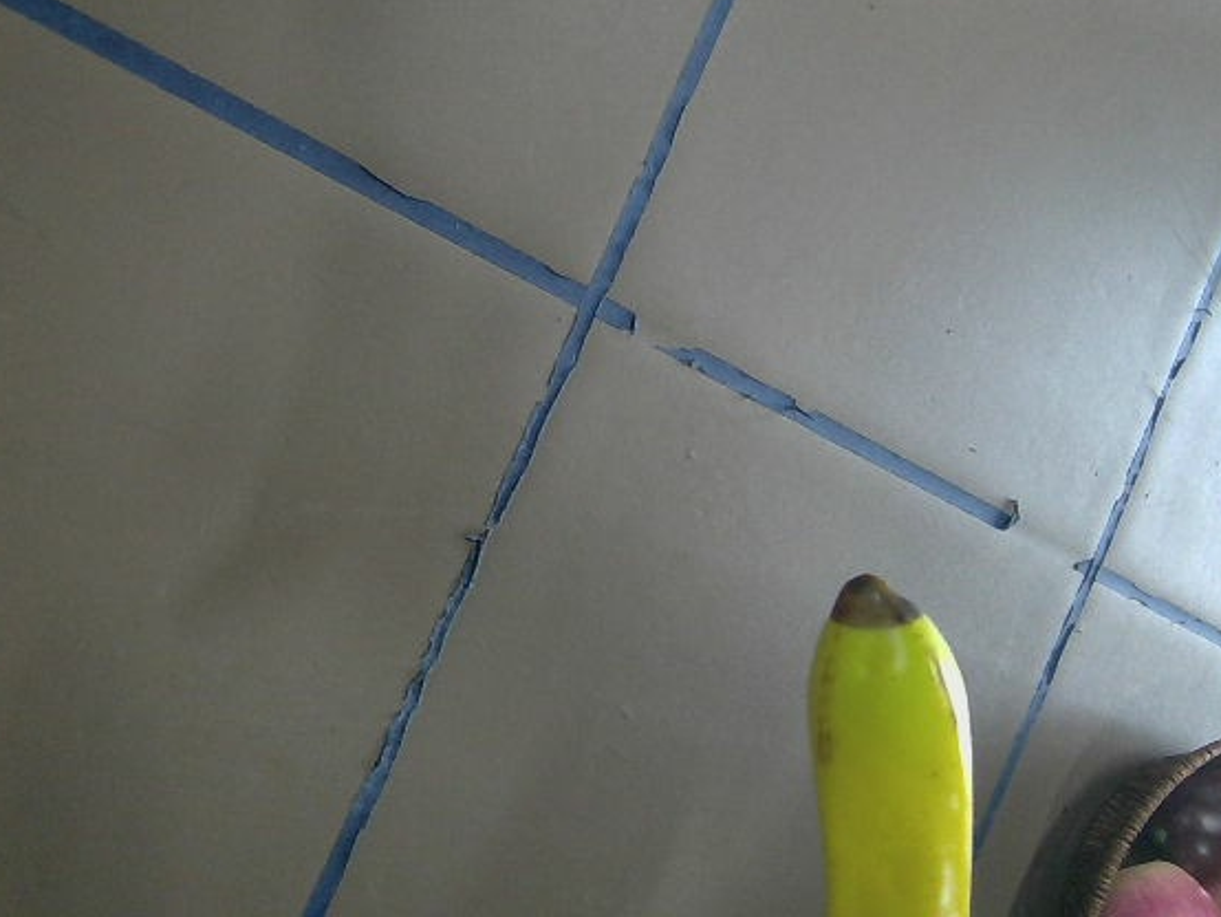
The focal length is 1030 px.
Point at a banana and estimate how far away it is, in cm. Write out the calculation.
Pixel: (891, 735)
Endpoints: (812, 746), (970, 746)
Span in pixels = 970 - 812 = 158 px
Physical span: about 3.1 cm
Distance from the camera = focal length * physical span / span in pixels = 1030 * 3.1 / 158 = 20.2 cm
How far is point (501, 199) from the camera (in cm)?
41.1
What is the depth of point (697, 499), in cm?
47.9
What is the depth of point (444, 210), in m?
0.400
